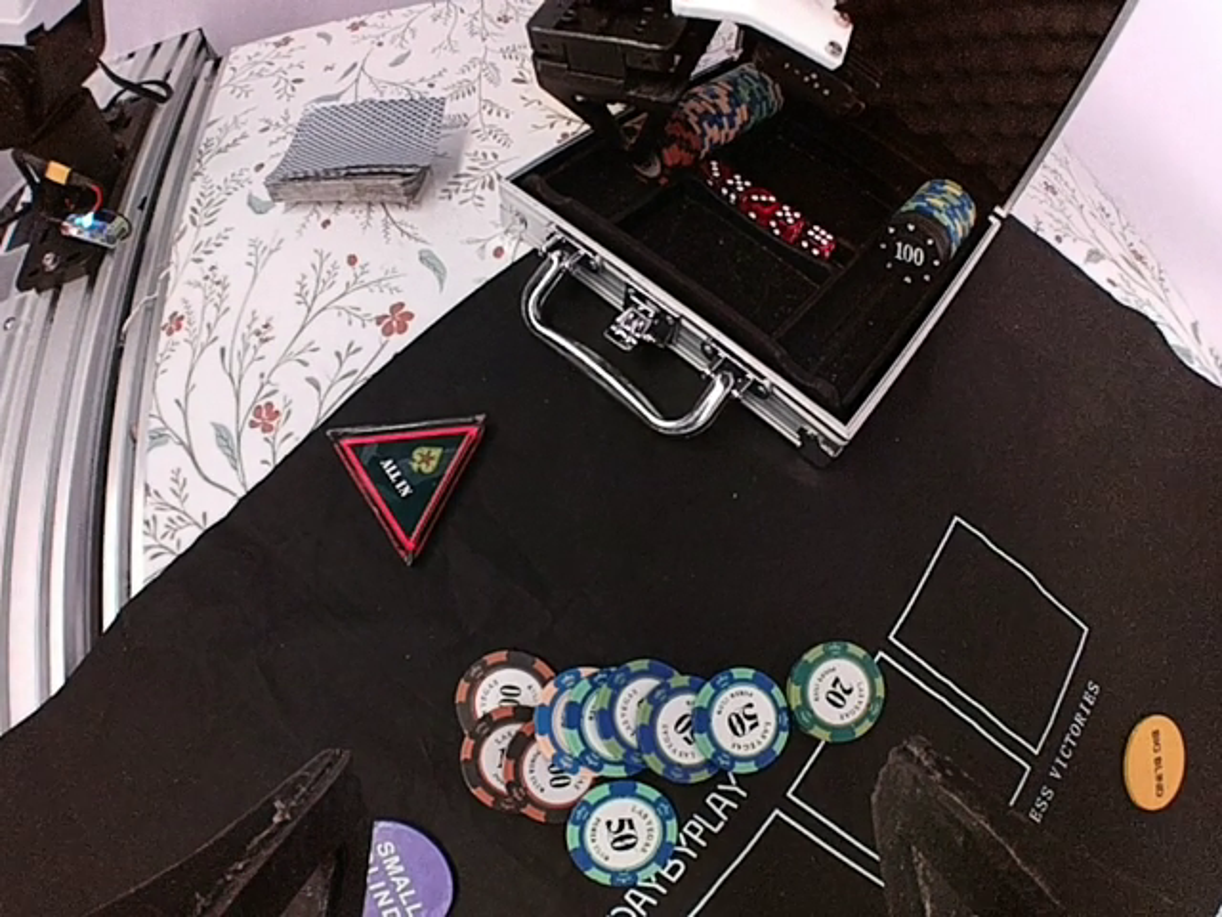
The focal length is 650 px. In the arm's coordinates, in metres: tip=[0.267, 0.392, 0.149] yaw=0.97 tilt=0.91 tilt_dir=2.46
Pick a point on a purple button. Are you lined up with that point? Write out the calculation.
Purple button: at (409, 883)
Going straight down, the gripper lands at: (589, 773)
Offset right in the picture: about -0.066 m
Offset up in the picture: about -0.044 m
Picture right, in the arm's axes = (cos(yaw), sin(yaw)) = (cos(0.97), sin(0.97)) = (0.565, 0.825)
Picture up, in the arm's axes = (-sin(yaw), cos(yaw)) = (-0.825, 0.565)
Move = offset right * picture right + offset up * picture up = -0.066 * (0.565, 0.825) + (-0.044) * (-0.825, 0.565) = (-0.001, -0.079) m
New position = tip + move = (0.267, 0.392) + (-0.001, -0.079) = (0.266, 0.313) m
Distance to move = sqrt((-0.001)^2 + (-0.079)^2) = 0.079 m
Lined up (within 0.02 m)? 0.079 >= 0.02, so no
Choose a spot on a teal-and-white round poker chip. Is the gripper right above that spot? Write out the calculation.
Teal-and-white round poker chip: at (739, 715)
Going straight down, the gripper lands at: (589, 773)
Offset right in the picture: about 0.055 m
Offset up in the picture: about 0.020 m
Picture right, in the arm's axes = (cos(yaw), sin(yaw)) = (cos(0.97), sin(0.97)) = (0.565, 0.825)
Picture up, in the arm's axes = (-sin(yaw), cos(yaw)) = (-0.825, 0.565)
Move = offset right * picture right + offset up * picture up = 0.055 * (0.565, 0.825) + 0.020 * (-0.825, 0.565) = (0.015, 0.057) m
New position = tip + move = (0.267, 0.392) + (0.015, 0.057) = (0.282, 0.449) m
Distance to move = sqrt(0.015^2 + 0.057^2) = 0.059 m
Lined up (within 0.02 m)? 0.059 >= 0.02, so no
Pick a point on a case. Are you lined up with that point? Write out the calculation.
Case: at (957, 90)
Going straight down, the gripper lands at: (589, 773)
Offset right in the picture: about 0.205 m
Offset up in the picture: about 0.317 m
Picture right, in the arm's axes = (cos(yaw), sin(yaw)) = (cos(0.97), sin(0.97)) = (0.565, 0.825)
Picture up, in the arm's axes = (-sin(yaw), cos(yaw)) = (-0.825, 0.565)
Move = offset right * picture right + offset up * picture up = 0.205 * (0.565, 0.825) + 0.317 * (-0.825, 0.565) = (-0.146, 0.348) m
New position = tip + move = (0.267, 0.392) + (-0.146, 0.348) = (0.121, 0.740) m
Distance to move = sqrt((-0.146)^2 + 0.348^2) = 0.377 m
Lined up (within 0.02 m)? 0.377 >= 0.02, so no
